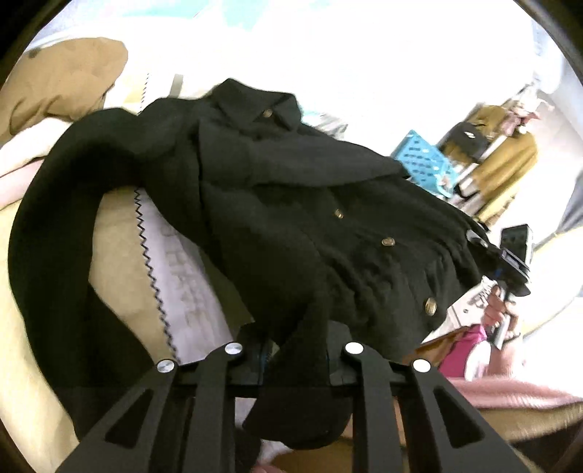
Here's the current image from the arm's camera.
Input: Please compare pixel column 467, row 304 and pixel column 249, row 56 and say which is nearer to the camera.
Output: Pixel column 249, row 56.
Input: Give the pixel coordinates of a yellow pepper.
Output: No yellow pepper in this image.
